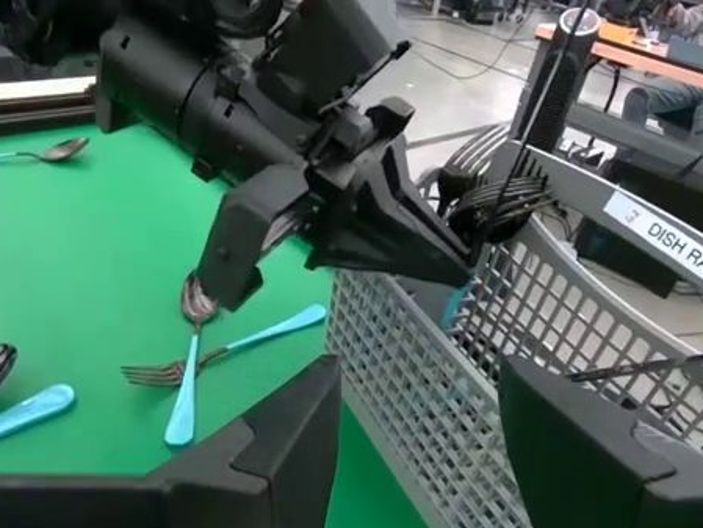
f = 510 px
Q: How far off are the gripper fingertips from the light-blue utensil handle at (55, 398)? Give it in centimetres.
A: Around 32.3 centimetres, I'd say.
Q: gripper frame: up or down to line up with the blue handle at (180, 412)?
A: For pointing at the blue handle at (180, 412), the required vertical shift in gripper coordinates is down.
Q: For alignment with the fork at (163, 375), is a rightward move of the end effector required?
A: Nope.
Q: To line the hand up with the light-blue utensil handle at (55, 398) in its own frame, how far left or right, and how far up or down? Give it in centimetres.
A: Go 22.3 centimetres to the left and 13.4 centimetres down.
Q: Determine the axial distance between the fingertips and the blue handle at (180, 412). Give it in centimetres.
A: The blue handle at (180, 412) is 19.7 centimetres ahead.
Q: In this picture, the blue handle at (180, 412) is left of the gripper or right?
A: Easy: left.
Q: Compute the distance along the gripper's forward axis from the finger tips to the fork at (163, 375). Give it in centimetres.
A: 22.4 centimetres from the fingertips.
